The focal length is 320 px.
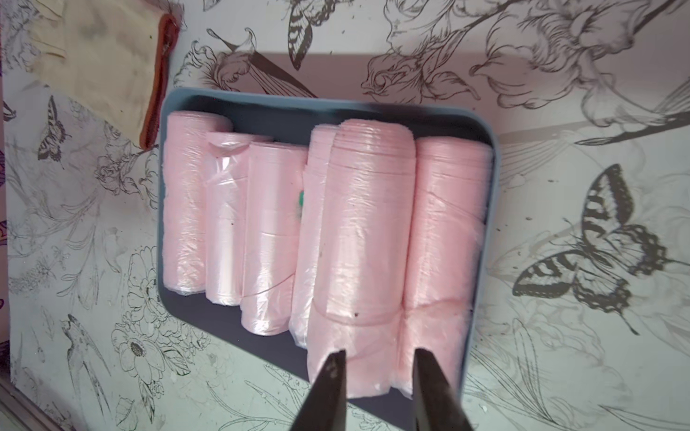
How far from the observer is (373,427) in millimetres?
266

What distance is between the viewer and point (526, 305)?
194mm

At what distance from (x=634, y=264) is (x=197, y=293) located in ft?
1.053

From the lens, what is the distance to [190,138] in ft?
0.844

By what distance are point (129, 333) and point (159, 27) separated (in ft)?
1.076

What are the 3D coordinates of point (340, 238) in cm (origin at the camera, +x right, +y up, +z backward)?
(-0.1, -1.0, -16.7)

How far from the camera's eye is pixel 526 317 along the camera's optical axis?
19.5cm

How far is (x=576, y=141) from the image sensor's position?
0.167 m

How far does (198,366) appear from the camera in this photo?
0.365 metres

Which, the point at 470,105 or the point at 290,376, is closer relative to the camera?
the point at 470,105

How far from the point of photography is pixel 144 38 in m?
0.321

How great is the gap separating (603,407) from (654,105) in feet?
0.538

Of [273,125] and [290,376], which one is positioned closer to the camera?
[273,125]

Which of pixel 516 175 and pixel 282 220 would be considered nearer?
pixel 516 175

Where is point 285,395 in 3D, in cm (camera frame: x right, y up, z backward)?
(-5.1, -15.1, -30.9)

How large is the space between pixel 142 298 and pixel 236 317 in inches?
7.23

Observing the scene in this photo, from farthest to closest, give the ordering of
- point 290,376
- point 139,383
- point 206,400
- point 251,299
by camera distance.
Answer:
1. point 139,383
2. point 206,400
3. point 290,376
4. point 251,299

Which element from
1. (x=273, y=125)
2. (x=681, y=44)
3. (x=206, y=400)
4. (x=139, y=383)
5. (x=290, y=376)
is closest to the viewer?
(x=681, y=44)

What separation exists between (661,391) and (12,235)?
77.9 cm

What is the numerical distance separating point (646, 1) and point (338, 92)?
0.622ft

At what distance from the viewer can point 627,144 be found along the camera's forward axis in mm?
155

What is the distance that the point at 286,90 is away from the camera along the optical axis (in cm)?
26.3

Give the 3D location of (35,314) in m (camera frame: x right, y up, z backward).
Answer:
(-0.457, -0.135, -0.542)
